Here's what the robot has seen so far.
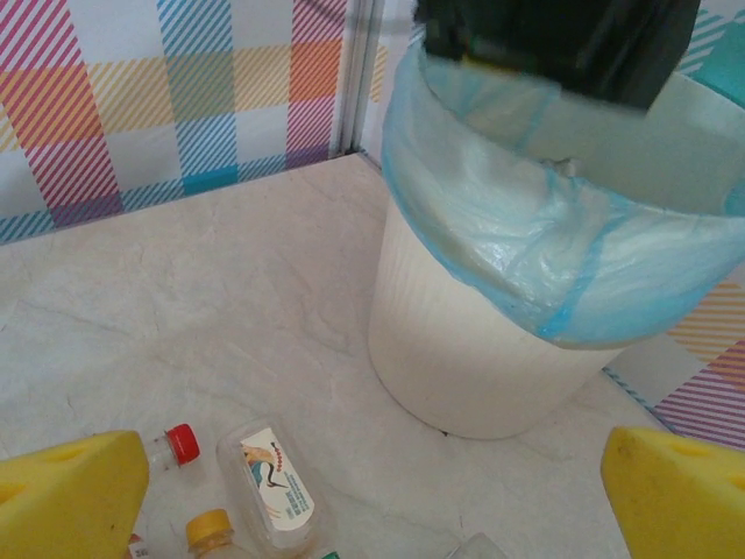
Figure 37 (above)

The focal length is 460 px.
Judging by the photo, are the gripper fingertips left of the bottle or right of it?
right
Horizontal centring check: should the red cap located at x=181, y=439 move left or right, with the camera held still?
right
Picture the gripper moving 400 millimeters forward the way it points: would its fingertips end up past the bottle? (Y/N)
Y.
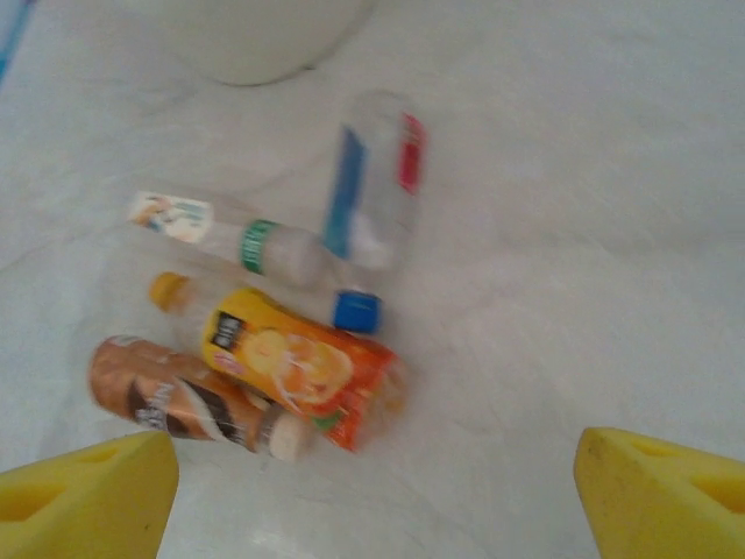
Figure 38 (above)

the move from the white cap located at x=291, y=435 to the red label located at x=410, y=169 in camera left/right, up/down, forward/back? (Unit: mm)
77 to the right, then 173 up, then 5 forward
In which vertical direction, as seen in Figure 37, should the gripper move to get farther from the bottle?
up
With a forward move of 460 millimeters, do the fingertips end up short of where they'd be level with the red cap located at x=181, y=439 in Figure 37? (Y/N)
N.
